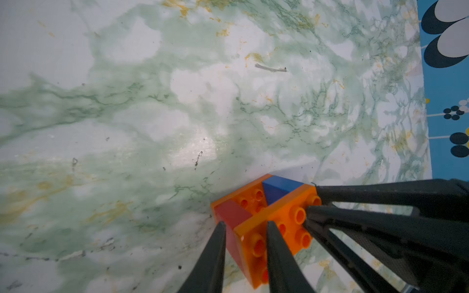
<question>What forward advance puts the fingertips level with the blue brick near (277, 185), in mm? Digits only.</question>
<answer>43</answer>
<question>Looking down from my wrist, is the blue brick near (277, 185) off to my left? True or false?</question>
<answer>False.</answer>
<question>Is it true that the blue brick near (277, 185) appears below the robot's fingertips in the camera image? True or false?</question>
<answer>False.</answer>
